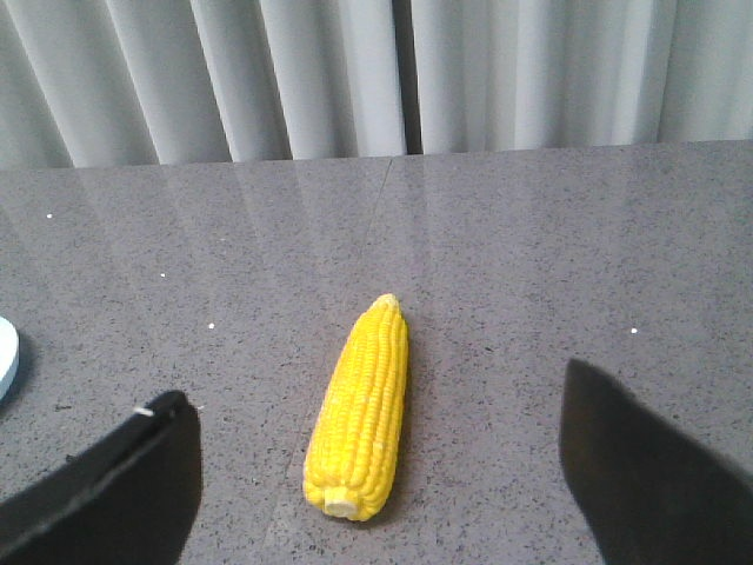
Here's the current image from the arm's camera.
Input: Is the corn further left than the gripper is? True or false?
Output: true
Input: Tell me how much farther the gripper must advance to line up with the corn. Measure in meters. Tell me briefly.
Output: Still 0.188 meters.
